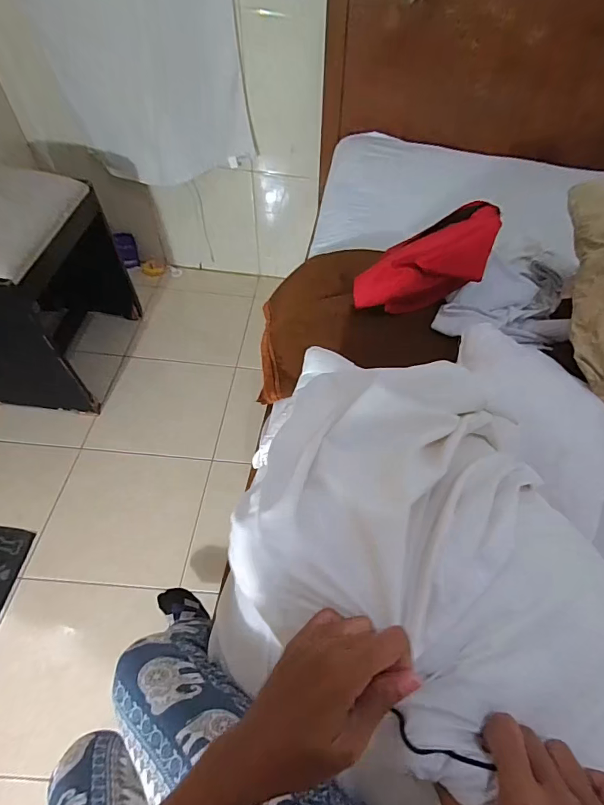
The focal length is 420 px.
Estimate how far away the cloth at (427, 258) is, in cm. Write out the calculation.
Opposite edges: (354, 307), (501, 222)
Actual size ~ 30.8 cm
Size in the image = sqrt((501 - 354)**2 + (307 - 222)**2) = 170 px
Distance from the camera = focal length * actual size / size in the image = 420 * 30.8 / 170 = 76.1 cm
